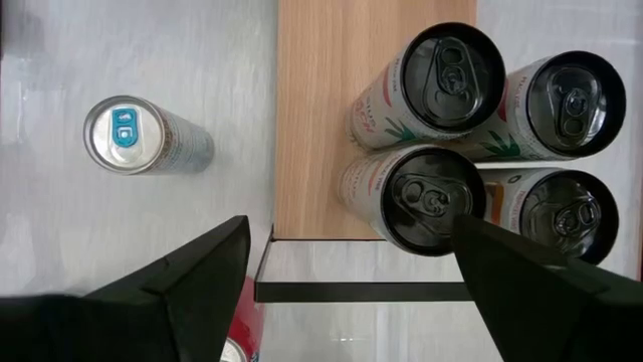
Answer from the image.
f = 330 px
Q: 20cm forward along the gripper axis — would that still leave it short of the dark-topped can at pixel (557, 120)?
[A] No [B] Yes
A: [A]
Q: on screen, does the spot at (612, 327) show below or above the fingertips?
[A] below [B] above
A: [A]
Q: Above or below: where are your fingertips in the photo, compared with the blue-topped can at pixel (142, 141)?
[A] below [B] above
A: [A]
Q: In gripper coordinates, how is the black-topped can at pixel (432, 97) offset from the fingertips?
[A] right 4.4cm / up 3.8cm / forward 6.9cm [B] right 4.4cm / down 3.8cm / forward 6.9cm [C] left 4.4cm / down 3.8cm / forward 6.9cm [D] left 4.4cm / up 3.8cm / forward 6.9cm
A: [A]
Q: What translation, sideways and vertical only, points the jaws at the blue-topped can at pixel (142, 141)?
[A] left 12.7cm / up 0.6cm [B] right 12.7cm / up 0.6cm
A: [A]
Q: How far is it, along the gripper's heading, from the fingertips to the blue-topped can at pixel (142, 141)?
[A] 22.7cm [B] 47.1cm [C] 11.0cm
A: [C]
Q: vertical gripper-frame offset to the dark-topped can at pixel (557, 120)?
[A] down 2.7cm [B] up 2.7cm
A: [B]
